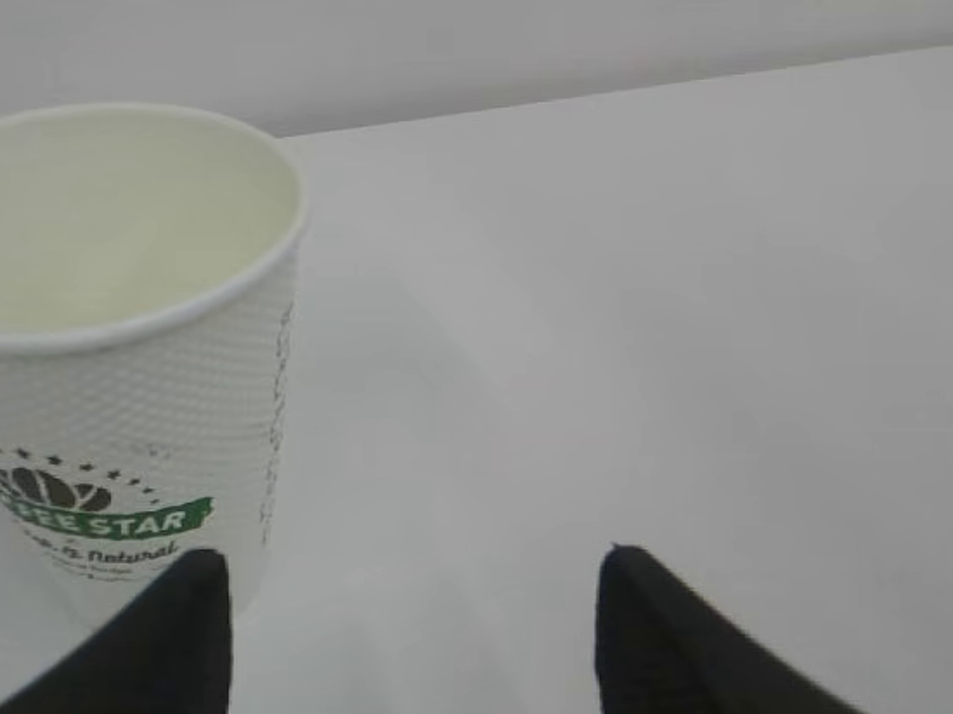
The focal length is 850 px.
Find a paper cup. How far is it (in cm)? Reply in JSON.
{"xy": [123, 437], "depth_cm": 17.1}
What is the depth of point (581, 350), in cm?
33.0
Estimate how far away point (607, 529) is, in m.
0.264
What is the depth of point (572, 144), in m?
0.461
